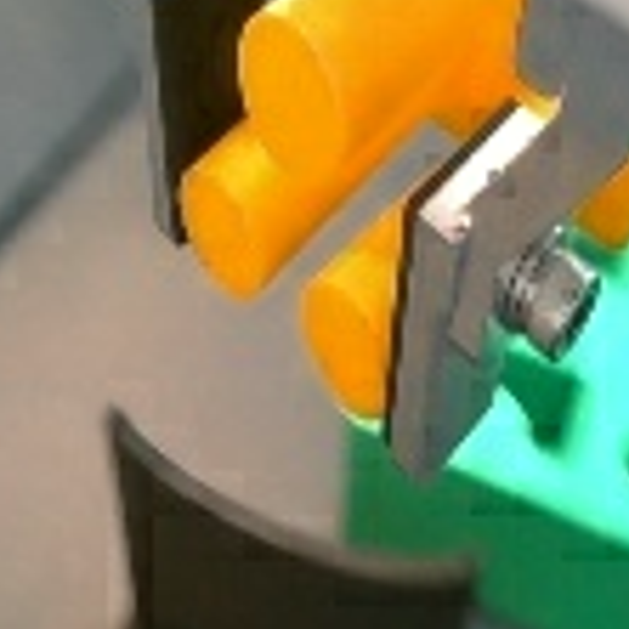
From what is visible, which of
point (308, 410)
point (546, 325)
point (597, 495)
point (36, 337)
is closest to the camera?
point (546, 325)

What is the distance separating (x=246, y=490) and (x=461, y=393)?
24.4cm

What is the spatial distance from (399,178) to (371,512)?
21.5cm

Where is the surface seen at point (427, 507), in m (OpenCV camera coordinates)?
(0.040, 0.052, 0.314)

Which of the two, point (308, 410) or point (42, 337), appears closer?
point (308, 410)

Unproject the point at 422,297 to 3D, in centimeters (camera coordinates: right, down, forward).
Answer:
(1.4, -0.1, 11.4)

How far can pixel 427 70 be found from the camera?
0.421ft

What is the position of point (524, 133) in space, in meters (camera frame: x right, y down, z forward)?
(0.025, -0.016, 0.110)

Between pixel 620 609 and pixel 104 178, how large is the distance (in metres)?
0.334

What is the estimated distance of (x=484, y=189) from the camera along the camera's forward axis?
4.25 inches

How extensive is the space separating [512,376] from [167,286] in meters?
0.182

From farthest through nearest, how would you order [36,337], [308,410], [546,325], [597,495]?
1. [36,337]
2. [308,410]
3. [597,495]
4. [546,325]

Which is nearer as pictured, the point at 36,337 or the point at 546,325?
the point at 546,325

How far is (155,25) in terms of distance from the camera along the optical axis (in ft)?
0.451

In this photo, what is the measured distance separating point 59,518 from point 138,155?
0.216 meters

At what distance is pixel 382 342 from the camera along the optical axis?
4.95 inches

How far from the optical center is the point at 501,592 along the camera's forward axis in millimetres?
316

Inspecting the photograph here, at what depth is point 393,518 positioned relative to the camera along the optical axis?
324 mm

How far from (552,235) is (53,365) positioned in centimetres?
33.3

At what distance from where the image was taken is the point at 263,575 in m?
0.277

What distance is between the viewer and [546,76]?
0.348ft

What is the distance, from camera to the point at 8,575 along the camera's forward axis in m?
0.330

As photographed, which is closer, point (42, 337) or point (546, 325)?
point (546, 325)
